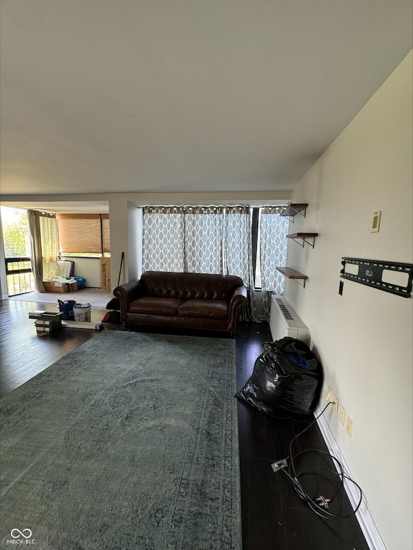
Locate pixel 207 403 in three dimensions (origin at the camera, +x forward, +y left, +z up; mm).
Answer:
(1897, -8, -1122)

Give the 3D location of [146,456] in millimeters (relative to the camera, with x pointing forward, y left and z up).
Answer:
(1410, 387, -1177)

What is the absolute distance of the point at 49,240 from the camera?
622 centimetres

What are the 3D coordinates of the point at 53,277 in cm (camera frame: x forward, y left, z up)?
(618, 436, -7)

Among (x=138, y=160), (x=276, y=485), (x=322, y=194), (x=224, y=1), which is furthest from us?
(x=138, y=160)

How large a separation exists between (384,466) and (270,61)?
195 centimetres

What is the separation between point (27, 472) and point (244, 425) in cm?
143

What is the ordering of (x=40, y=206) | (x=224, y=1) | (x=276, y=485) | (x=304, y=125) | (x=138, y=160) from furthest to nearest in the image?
(x=40, y=206) > (x=138, y=160) > (x=304, y=125) > (x=276, y=485) > (x=224, y=1)

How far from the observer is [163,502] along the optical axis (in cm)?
116

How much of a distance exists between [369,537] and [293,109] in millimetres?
2390

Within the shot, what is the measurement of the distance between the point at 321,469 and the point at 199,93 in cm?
246

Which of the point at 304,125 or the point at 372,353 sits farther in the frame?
the point at 304,125

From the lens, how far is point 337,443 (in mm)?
1450

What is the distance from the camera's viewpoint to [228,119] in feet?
5.08

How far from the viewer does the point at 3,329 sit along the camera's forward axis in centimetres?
345

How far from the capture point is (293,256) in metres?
3.18

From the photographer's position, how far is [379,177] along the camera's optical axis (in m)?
1.13

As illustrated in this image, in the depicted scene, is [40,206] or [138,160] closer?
[138,160]

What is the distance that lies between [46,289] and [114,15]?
6.94 meters

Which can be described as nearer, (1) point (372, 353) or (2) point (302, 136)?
(1) point (372, 353)

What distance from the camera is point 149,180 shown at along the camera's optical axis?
3.14 metres

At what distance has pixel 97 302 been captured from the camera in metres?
5.07

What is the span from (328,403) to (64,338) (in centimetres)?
330
